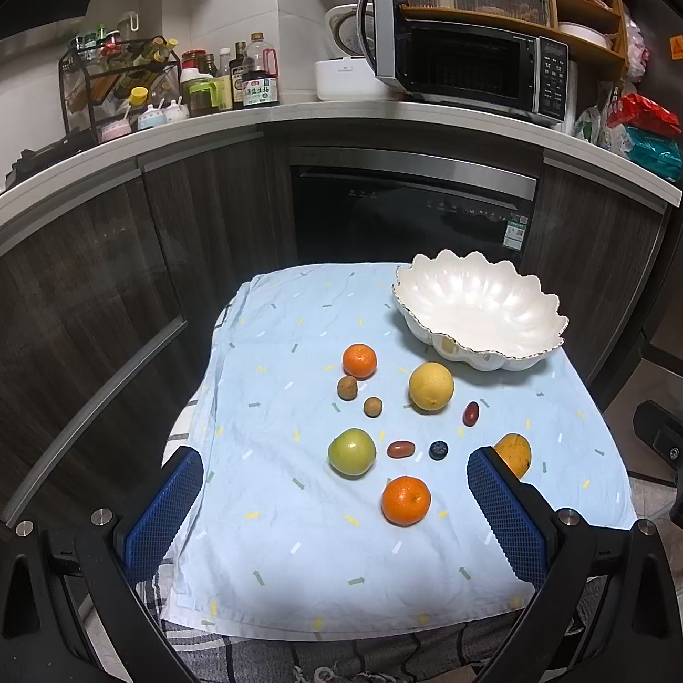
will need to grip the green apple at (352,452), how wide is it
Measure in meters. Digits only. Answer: 0.049
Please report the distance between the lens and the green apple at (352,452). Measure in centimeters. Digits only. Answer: 29.9
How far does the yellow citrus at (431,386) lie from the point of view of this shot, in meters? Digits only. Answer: 0.353
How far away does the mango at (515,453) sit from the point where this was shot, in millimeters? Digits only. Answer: 290
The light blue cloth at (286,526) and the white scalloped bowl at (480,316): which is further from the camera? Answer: white scalloped bowl
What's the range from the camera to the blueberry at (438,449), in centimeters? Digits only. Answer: 32.9
